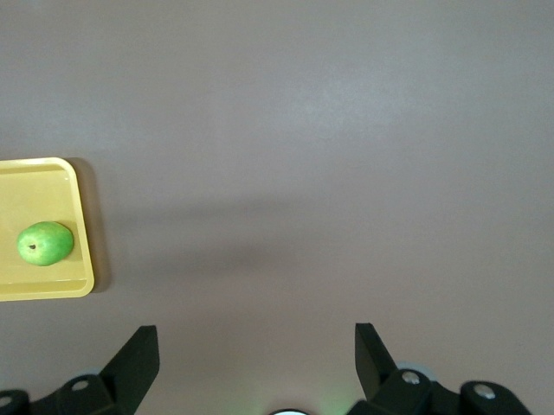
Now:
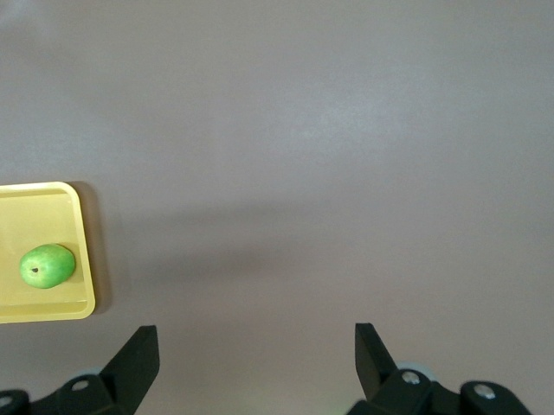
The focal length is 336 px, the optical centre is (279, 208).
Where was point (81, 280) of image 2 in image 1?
[80, 258]
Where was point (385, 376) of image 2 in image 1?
on the gripper
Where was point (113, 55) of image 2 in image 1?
[110, 26]
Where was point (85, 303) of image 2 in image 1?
[83, 282]
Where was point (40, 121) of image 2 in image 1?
[35, 94]
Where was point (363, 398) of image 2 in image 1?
on the gripper
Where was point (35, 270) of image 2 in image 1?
[33, 246]
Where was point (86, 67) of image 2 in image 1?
[82, 37]
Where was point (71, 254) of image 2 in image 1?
[69, 232]
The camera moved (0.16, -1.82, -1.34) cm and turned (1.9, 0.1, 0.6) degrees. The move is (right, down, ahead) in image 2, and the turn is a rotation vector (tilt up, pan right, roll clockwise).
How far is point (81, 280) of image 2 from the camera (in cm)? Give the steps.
Same point in image 1: (80, 258)
Lens distortion: small
Without the rotation = (80, 258) rotated by (-1.9, -0.1, -0.6) degrees = (79, 272)
Shift in y = 272 - 280 = -8 px, too small to triangulate
Estimated depth ≈ 65.2 cm
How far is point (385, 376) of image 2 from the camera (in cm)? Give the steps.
Same point in image 1: it moves with the camera, so can't triangulate
Estimated depth ≈ 11.3 cm
